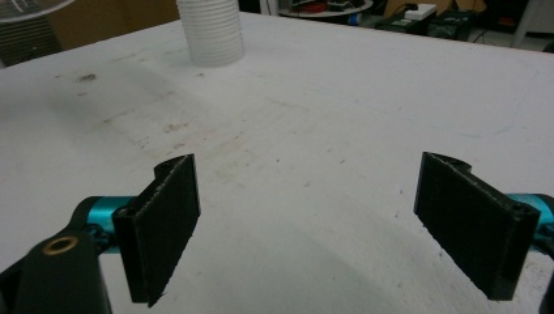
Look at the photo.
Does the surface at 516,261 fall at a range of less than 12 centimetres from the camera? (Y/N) Y
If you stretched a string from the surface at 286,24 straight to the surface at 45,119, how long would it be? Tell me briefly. Best guess: 37.0 centimetres.
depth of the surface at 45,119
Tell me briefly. 28.2 centimetres or so.
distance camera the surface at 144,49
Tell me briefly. About 44.2 centimetres.
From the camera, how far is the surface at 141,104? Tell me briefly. Depth: 29.1 centimetres.
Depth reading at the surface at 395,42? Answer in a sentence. It's roughly 37.0 centimetres from the lens.
